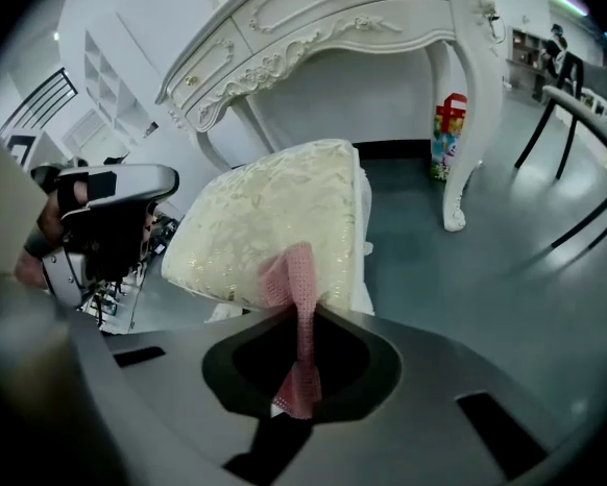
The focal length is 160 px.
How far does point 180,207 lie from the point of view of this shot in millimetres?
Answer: Maybe 1007mm.
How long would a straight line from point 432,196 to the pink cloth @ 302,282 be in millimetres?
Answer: approx 703mm
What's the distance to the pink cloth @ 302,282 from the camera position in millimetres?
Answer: The pink cloth @ 302,282 sits about 82mm away.
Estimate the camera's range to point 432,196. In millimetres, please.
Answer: Its depth is about 507mm.
